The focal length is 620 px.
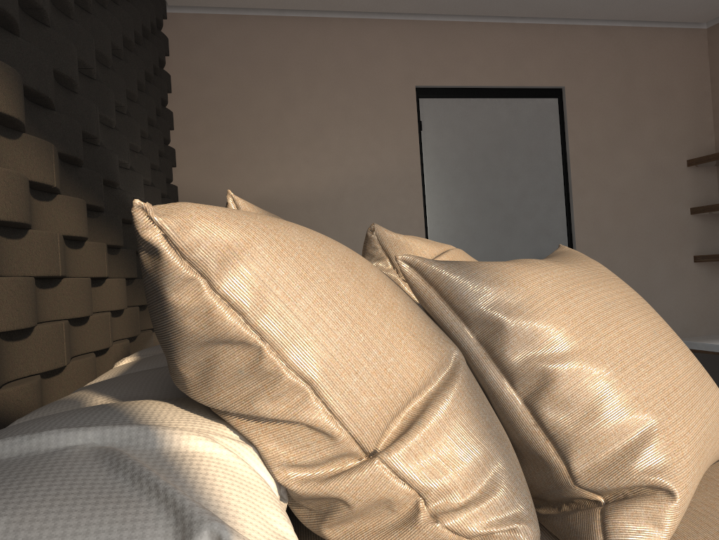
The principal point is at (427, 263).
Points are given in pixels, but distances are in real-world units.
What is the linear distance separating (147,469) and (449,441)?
0.31 metres

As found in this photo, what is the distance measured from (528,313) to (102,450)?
495 millimetres

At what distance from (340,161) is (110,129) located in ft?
5.71

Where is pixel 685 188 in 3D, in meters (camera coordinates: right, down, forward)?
(1.76, -0.52, 4.21)

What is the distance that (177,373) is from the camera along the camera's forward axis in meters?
0.68

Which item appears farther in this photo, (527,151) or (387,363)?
(527,151)

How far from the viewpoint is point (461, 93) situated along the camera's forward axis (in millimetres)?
3907

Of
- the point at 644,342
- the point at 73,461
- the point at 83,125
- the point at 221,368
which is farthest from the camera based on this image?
the point at 83,125

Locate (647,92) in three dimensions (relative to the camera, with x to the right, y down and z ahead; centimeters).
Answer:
(149, -115, 416)

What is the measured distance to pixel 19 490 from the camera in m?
0.51

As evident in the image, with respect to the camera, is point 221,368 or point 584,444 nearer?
point 221,368

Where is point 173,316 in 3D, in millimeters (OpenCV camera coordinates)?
(-253, 53, 615)

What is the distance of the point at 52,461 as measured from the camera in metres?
0.57

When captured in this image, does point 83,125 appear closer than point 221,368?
No

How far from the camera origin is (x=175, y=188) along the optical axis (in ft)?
10.7

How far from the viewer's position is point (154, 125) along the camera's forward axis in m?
2.81

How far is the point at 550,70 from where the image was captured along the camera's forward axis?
13.1 ft

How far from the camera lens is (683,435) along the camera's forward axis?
2.45 ft

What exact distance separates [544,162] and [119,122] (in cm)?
262

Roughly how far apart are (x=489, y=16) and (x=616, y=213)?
151 centimetres

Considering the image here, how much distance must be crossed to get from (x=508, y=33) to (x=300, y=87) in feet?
4.51

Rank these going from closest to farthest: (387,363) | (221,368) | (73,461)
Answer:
(73,461) < (221,368) < (387,363)

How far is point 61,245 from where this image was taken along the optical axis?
1.40 metres
